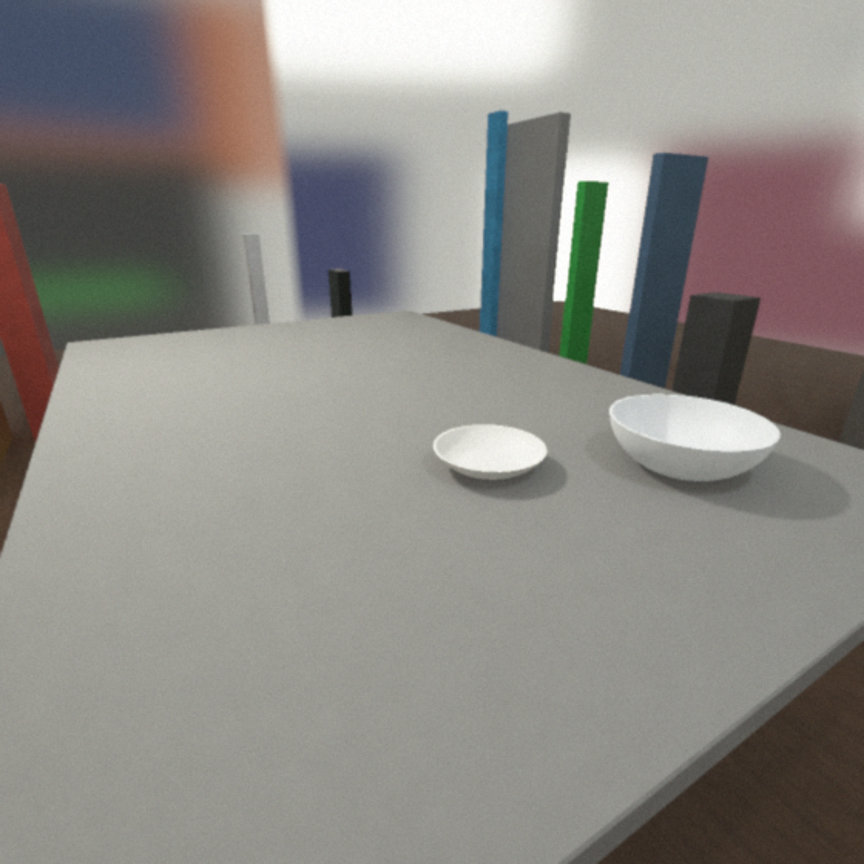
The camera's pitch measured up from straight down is 67 degrees.
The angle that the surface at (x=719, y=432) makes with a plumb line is 38 degrees.
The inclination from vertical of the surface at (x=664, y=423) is 39 degrees.
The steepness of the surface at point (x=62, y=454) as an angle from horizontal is 0 degrees.
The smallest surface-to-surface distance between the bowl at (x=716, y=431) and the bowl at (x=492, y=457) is 0.091 meters.
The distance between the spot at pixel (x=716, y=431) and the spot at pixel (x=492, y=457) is 0.319 meters.
